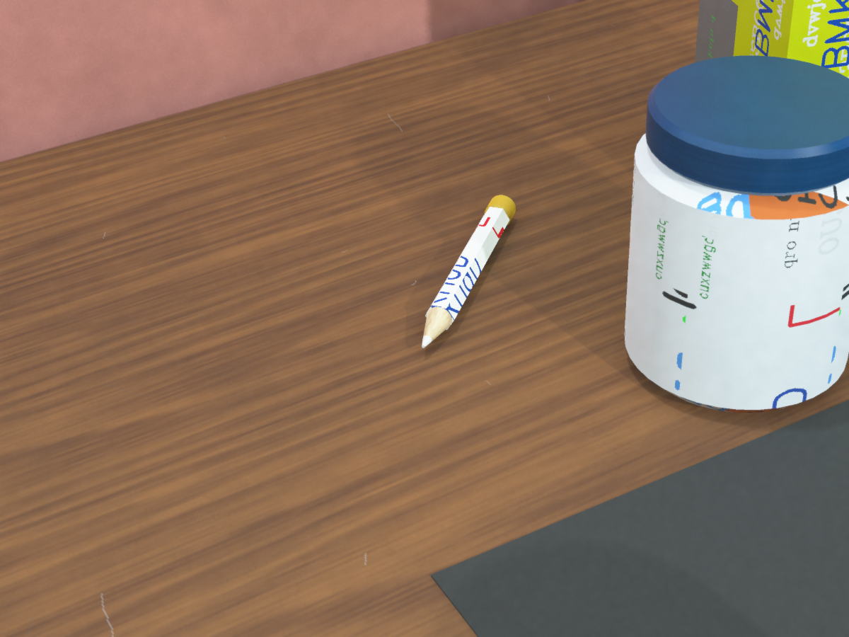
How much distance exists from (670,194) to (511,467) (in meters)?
0.096

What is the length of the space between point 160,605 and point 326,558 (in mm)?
48

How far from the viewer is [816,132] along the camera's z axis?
1.306ft

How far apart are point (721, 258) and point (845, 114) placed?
55 mm

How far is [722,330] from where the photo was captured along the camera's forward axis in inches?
16.62

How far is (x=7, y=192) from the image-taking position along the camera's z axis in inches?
22.94

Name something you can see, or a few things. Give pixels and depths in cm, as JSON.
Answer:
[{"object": "pencil", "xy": [468, 267], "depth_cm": 50.3}]

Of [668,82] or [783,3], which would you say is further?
[783,3]

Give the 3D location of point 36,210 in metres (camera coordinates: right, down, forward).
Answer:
(-0.159, -0.044, 0.569)

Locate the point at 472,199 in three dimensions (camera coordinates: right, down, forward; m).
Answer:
(0.020, -0.048, 0.564)

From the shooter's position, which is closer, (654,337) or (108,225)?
(654,337)

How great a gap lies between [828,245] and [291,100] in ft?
1.015

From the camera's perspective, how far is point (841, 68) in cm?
47.9

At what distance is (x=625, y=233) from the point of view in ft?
1.765

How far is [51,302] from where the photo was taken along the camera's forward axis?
0.513 m

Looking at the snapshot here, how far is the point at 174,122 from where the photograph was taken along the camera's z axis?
63.1 cm

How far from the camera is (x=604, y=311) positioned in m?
0.495

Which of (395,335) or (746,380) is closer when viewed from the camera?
(746,380)
